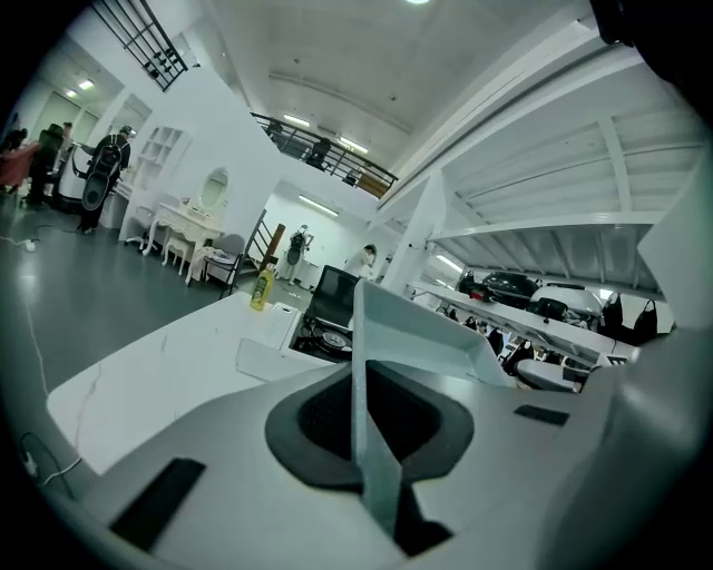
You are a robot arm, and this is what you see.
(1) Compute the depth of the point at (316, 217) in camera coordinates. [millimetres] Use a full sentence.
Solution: The camera sees the point at (316, 217) at a depth of 4424 mm.
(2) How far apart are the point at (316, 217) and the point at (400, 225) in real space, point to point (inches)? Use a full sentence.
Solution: A straight line from the point at (316, 217) to the point at (400, 225) would be 89.5 in long.
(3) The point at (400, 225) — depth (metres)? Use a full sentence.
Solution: Along the camera's viewing axis, the point at (400, 225) is 4.132 m out.
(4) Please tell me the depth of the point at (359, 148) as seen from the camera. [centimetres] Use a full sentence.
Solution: From the viewpoint of this photo, the point at (359, 148) is 476.7 cm away.
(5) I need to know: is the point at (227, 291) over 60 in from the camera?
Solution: yes
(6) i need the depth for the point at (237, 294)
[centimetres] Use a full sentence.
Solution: The point at (237, 294) appears at a camera distance of 59.8 cm.
